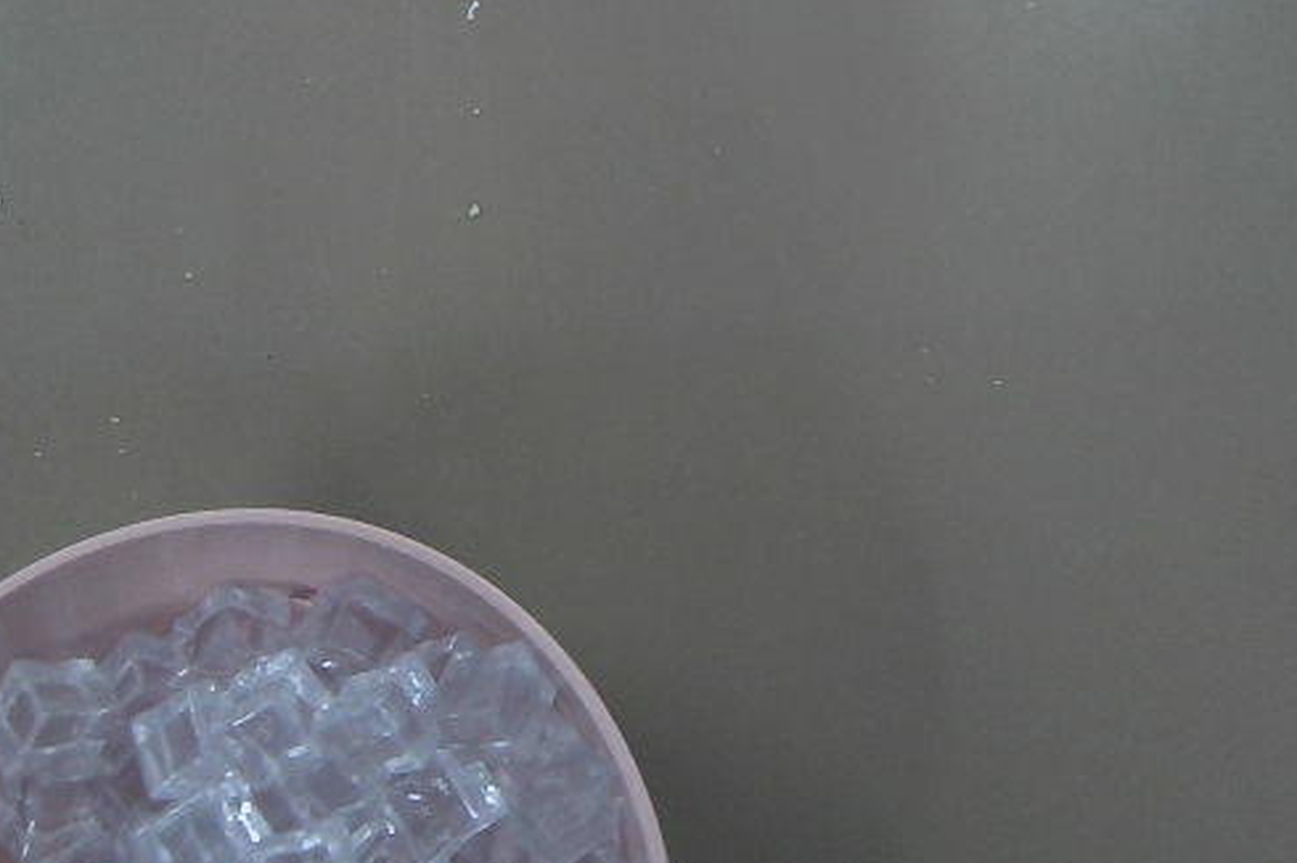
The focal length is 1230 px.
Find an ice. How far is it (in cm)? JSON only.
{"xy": [358, 623], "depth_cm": 32.0}
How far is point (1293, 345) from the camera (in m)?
0.396
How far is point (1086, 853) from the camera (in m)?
0.356
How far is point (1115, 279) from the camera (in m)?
0.400
